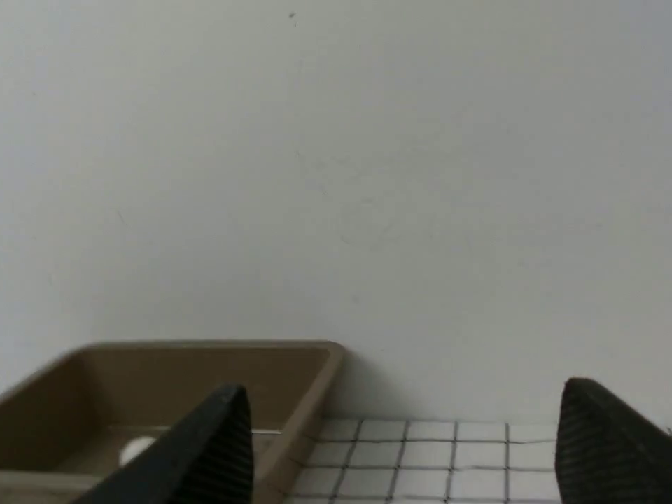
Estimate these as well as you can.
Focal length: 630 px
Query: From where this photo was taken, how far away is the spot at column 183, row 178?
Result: roughly 24.6 inches
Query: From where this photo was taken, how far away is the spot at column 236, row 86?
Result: roughly 22.8 inches
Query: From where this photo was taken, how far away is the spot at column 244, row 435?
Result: roughly 4.3 inches
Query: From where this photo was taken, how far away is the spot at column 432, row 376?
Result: roughly 25.3 inches
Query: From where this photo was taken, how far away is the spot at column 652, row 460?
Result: roughly 3.3 inches
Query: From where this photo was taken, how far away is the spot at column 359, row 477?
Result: roughly 23.1 inches
